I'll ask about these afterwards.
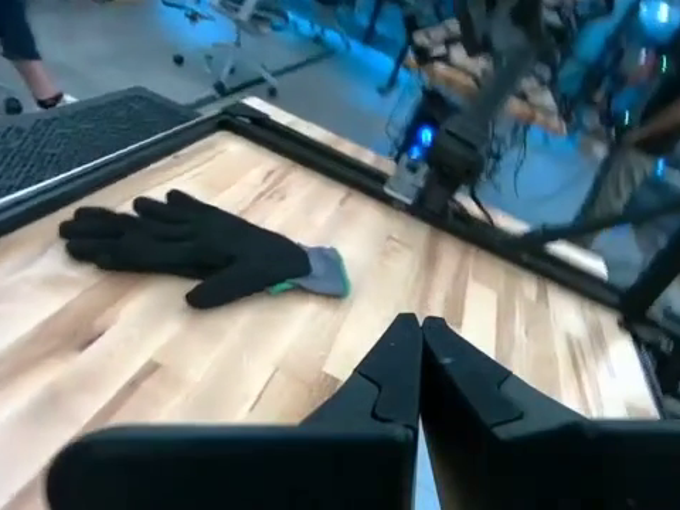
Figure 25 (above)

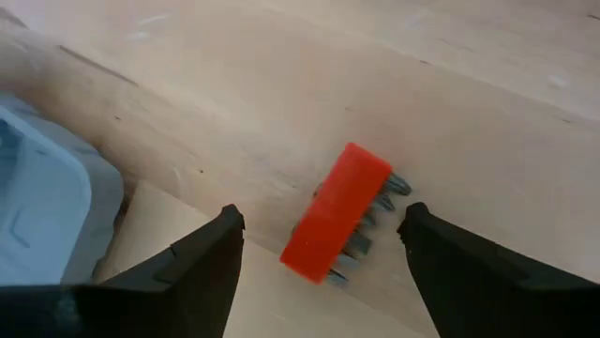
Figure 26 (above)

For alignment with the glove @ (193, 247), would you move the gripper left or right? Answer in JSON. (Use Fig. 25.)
{"value": "left"}
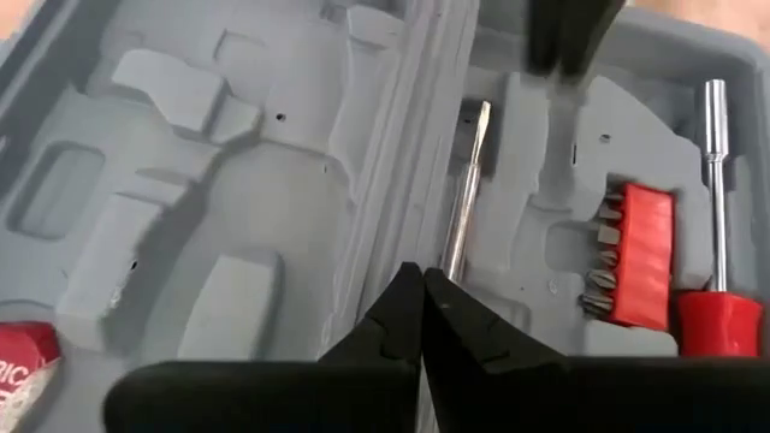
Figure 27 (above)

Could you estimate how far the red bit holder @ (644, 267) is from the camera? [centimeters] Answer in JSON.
{"value_cm": 13.7}
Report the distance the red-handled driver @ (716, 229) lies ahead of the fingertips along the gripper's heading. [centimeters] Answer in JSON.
{"value_cm": 3.8}
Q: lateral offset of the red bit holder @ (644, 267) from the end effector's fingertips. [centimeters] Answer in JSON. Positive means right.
{"right_cm": 8.1}
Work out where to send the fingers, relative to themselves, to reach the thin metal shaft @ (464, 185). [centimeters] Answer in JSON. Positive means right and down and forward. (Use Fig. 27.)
{"right_cm": 1.6, "down_cm": -2.1, "forward_cm": 3.4}
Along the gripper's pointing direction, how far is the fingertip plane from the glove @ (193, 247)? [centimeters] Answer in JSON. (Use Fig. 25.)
{"value_cm": 35.3}
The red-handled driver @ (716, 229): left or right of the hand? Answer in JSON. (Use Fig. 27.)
{"value": "right"}
